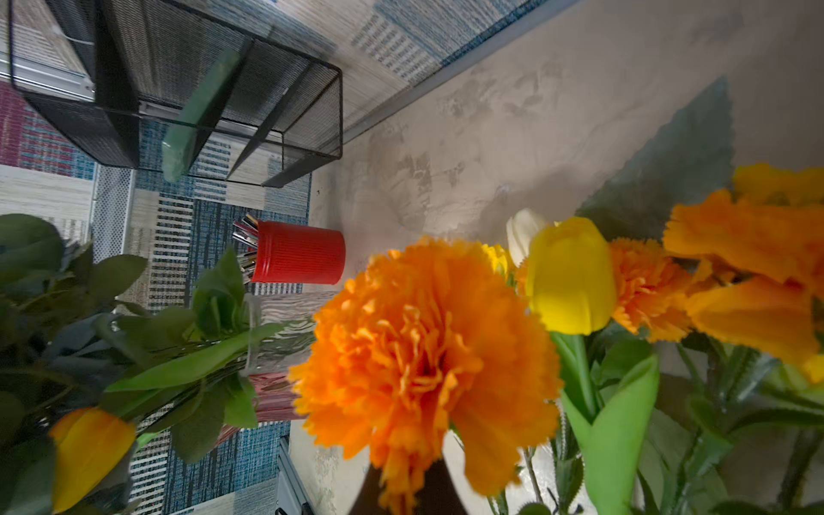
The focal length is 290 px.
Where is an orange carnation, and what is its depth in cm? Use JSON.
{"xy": [653, 283], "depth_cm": 12.0}
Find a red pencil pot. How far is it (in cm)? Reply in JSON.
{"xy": [301, 254], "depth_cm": 52.0}
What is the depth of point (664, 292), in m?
0.118
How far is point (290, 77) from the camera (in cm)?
44.5
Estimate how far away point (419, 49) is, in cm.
37.7
